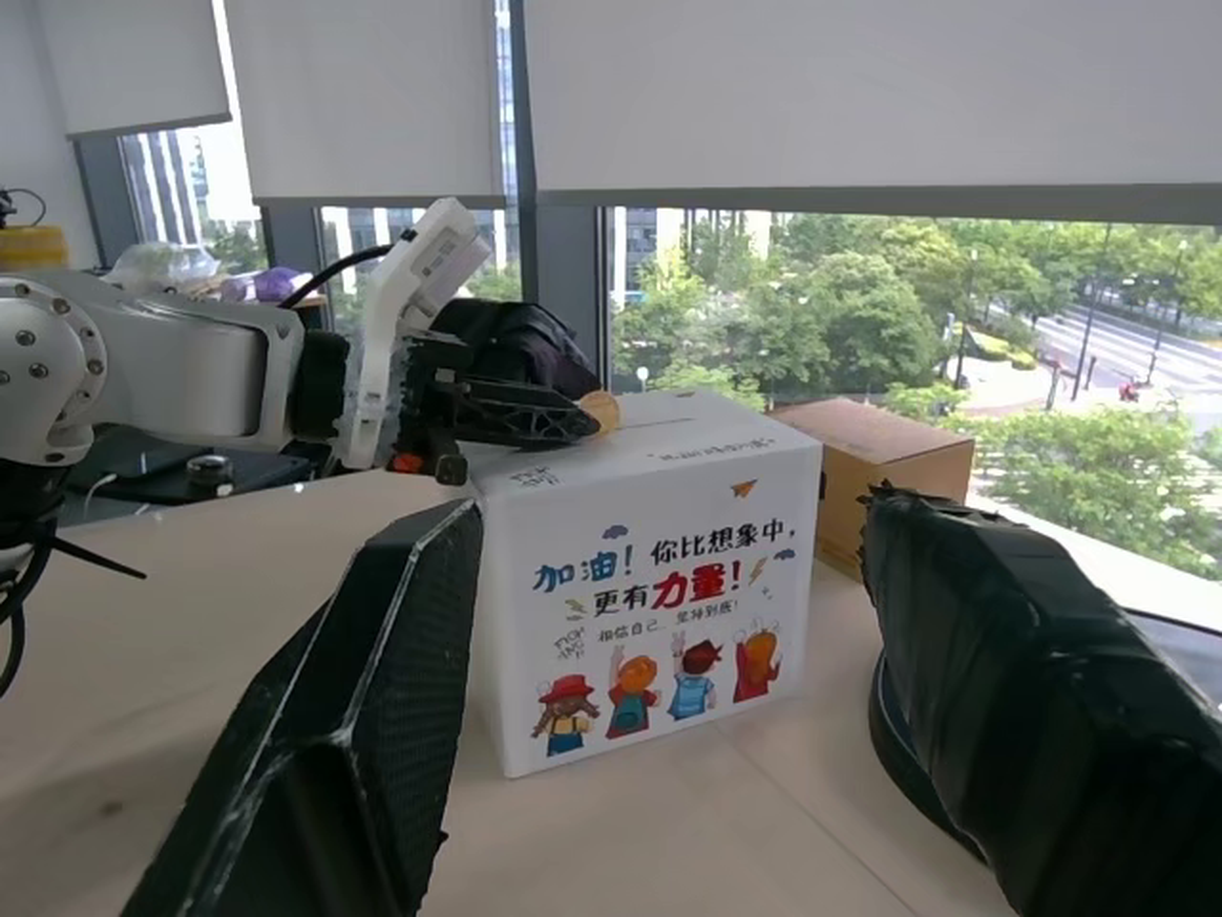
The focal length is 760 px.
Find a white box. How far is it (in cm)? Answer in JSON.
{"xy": [650, 574], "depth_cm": 34.8}
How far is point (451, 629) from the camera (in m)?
0.087
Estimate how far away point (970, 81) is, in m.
0.523
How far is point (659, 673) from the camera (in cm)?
36.4
